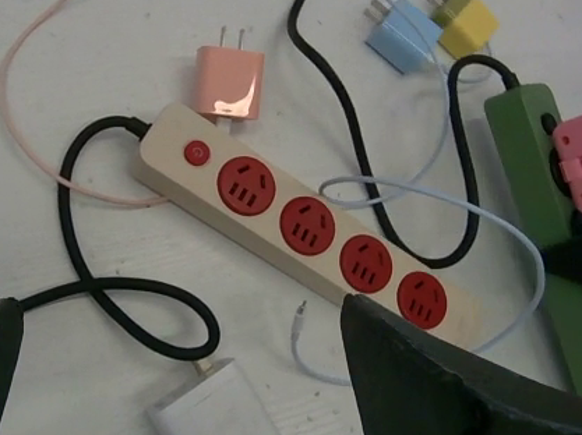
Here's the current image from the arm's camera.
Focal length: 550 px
If this photo were flipped upside down, would the plug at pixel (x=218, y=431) appear below the power strip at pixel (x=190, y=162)?

no

Dragging the power strip to the right in the image: toward the centre or away from the centre?

toward the centre

Which side edge of the frame is the power strip farthest from: right or left?

right

